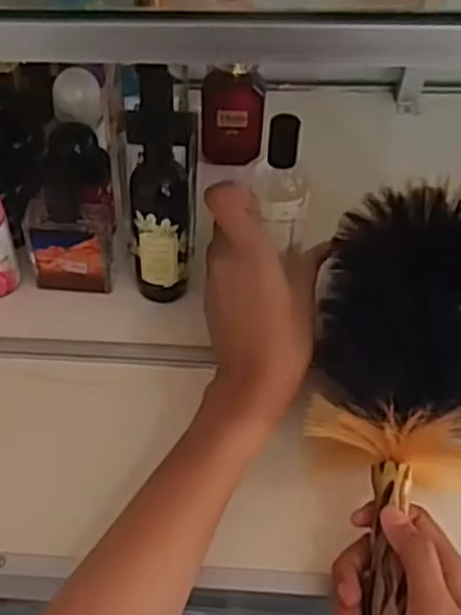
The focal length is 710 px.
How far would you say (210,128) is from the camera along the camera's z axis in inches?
24.02

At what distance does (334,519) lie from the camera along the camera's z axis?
43.4 cm

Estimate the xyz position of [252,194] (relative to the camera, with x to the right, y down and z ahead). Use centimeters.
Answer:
(1.3, -7.4, 47.6)

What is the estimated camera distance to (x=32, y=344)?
1.763ft

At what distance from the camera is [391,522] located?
15.08 inches

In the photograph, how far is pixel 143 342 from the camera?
552mm

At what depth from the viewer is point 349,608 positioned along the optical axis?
1.233 feet

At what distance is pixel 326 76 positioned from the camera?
702mm

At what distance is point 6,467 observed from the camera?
0.537m

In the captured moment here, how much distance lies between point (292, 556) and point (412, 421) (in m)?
0.108

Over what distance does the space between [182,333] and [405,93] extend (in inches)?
13.10

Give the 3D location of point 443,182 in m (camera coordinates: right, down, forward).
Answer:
(0.130, -0.077, 0.458)

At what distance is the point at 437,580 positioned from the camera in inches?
14.02

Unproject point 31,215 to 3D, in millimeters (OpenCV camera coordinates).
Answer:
(-141, -64, 489)
